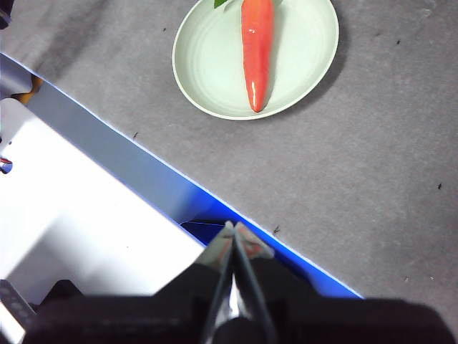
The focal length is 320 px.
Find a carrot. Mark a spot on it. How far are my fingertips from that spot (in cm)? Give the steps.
Where the fingertips would meet: pixel (234, 233), depth ≈ 13.4 cm
Carrot: pixel (257, 50), depth ≈ 36.3 cm
Ahead = object depth − fingertip depth = 36.3 − 13.4 = 22.9 cm
Right of the fingertips ≈ 2.6 cm
Down from the fingertips ≈ -16.1 cm
Straight-line distance = √(ahead² + right² + down²) = √(22.9² + 2.6² + (-16.1)²) = 28.1 cm
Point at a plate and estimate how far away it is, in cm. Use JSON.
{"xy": [208, 68], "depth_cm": 41.3}
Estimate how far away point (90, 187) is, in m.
0.414
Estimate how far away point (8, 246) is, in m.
0.424
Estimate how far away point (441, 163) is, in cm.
31.3
